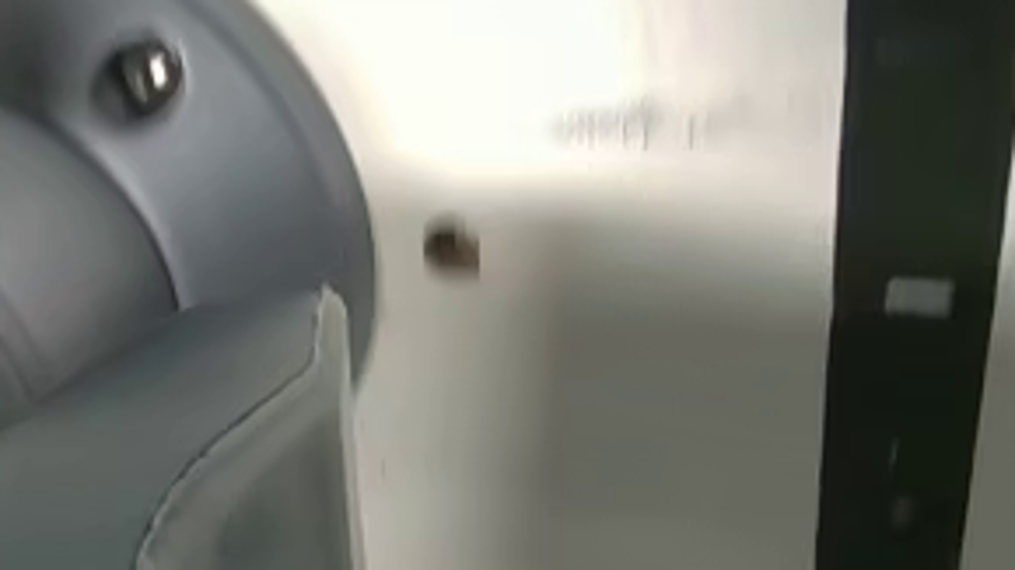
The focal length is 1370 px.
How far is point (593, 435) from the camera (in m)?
0.21
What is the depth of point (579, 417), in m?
0.21
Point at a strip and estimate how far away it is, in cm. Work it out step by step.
Location: (932, 117)
Edge pixels: (842, 123), (1012, 143)
Size in pixels = √((1012 − 842)² + (143 − 123)²) = 171 px
True size ≈ 2.0 cm
Distance = focal length × true size / size in pixels = 1370 × 2.0 / 171 = 16.0 cm
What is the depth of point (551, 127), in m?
0.18
